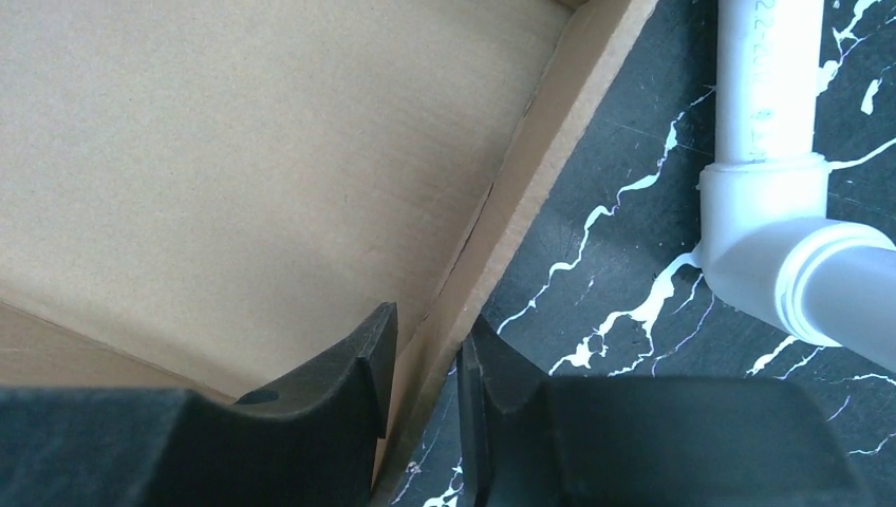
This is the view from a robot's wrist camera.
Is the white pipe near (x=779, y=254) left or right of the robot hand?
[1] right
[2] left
1
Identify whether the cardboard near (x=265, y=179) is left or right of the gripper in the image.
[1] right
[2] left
2
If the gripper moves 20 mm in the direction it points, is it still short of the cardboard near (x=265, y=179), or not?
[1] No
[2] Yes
2
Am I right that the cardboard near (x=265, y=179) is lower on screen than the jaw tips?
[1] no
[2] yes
1
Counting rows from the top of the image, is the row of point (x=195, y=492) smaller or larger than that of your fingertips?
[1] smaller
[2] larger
2
